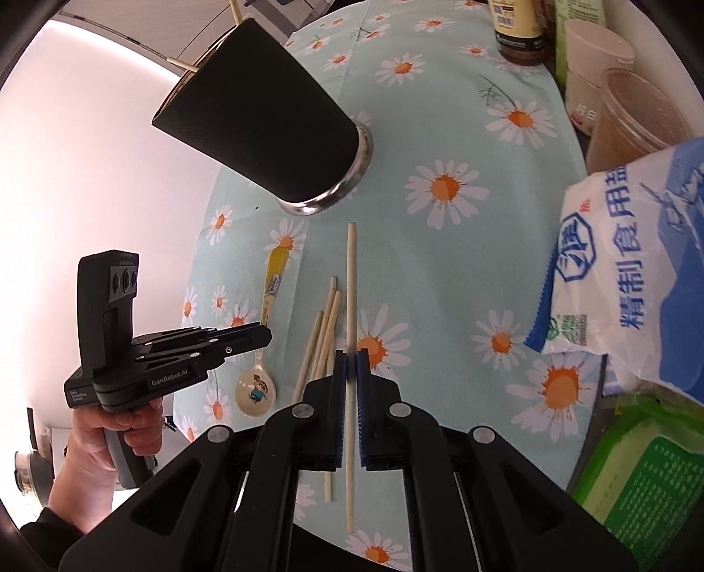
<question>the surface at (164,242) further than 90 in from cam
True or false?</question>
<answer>false</answer>
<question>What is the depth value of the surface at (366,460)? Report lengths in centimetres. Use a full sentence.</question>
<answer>The camera sees the surface at (366,460) at a depth of 6.5 cm.</answer>
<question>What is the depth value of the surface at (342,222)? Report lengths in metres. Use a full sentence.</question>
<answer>The surface at (342,222) appears at a camera distance of 0.224 m.</answer>
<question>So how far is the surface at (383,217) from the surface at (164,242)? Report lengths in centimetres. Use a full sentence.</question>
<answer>The real-world distance between the surface at (383,217) and the surface at (164,242) is approximately 143.7 cm.</answer>
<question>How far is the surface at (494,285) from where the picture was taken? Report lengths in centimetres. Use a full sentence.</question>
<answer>From the lens, the surface at (494,285) is about 15.4 cm away.</answer>
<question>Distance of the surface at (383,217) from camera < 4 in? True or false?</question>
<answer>false</answer>
